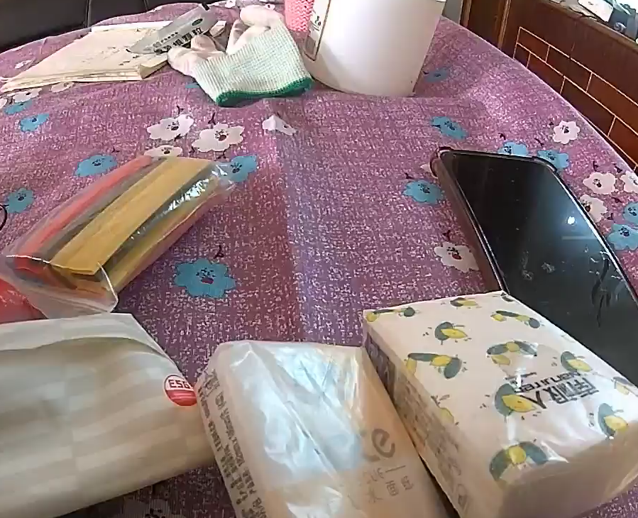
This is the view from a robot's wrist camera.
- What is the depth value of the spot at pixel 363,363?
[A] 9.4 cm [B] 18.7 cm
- [A]
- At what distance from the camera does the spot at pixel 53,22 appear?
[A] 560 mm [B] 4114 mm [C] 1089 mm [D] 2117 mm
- [C]
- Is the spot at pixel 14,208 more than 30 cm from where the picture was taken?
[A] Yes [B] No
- [B]
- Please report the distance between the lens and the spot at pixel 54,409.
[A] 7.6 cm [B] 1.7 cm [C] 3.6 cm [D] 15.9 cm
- [A]
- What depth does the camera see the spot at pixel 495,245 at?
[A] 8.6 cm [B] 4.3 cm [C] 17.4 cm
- [C]
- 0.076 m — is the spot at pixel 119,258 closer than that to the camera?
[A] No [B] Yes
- [A]
